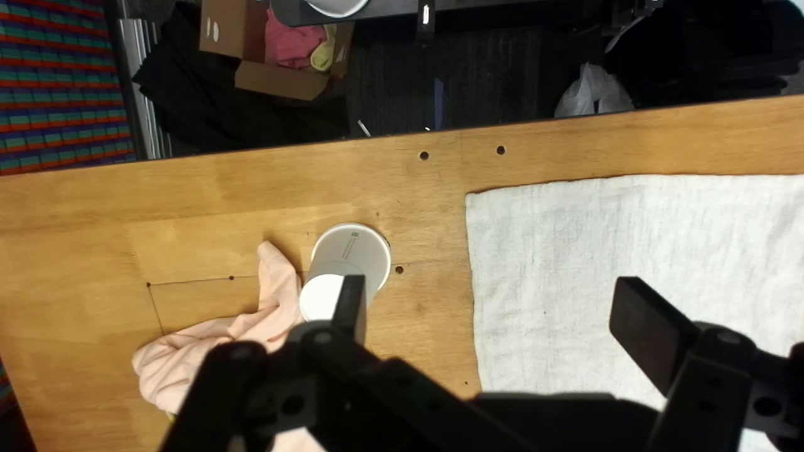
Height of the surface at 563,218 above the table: 0 mm
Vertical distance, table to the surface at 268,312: 29 mm
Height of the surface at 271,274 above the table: 25 mm
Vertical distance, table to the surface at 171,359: 39 mm
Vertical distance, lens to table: 496 mm
